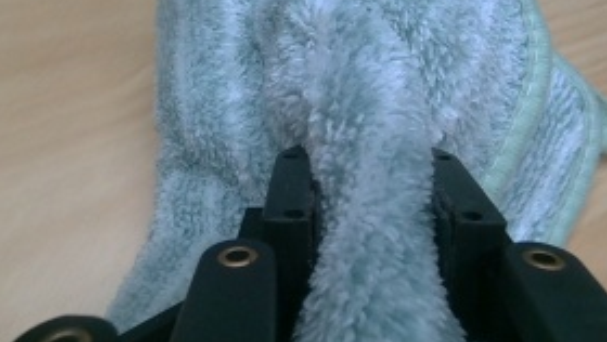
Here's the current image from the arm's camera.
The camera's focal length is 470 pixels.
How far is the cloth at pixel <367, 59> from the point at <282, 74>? 2.2 centimetres
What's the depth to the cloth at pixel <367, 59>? 11.5 centimetres
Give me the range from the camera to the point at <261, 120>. 12.4 centimetres
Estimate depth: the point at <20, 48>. 18.1 centimetres
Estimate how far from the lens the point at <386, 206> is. 8.9 centimetres
